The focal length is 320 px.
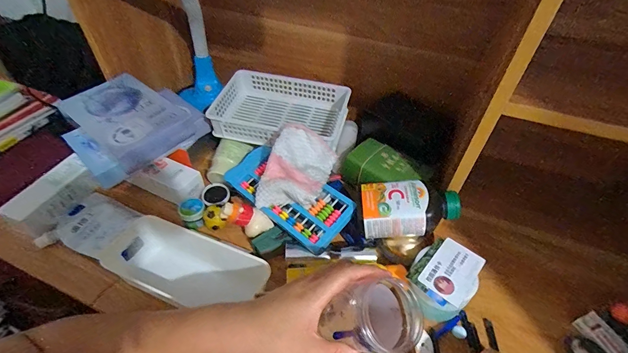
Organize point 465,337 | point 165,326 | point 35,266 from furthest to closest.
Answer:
1. point 35,266
2. point 465,337
3. point 165,326

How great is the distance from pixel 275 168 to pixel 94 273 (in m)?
0.302

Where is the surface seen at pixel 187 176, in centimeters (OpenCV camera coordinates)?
(-21.0, 0.0, 52.6)

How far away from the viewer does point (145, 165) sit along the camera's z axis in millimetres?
527

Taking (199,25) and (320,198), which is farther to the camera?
(199,25)

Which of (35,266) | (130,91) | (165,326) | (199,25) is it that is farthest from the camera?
(199,25)

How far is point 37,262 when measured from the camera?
48.1cm

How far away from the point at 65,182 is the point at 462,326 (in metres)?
0.636

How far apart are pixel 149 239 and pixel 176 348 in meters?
0.206

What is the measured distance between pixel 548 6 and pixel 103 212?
0.628 m

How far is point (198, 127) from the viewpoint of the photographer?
55.2cm

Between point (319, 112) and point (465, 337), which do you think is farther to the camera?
point (319, 112)

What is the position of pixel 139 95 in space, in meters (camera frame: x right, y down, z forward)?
(-0.305, -0.142, 0.554)

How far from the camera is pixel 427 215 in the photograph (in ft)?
1.363

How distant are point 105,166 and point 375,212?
1.360 ft

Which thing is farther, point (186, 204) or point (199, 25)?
point (199, 25)

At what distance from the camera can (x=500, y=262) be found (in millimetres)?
484

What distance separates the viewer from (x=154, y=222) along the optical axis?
1.486ft

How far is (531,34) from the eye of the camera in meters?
0.300

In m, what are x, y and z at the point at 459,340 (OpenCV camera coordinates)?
(0.185, 0.209, 0.404)

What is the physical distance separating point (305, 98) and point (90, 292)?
471 millimetres

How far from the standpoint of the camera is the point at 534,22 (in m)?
0.294

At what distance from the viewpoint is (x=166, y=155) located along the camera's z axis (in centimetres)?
56.4
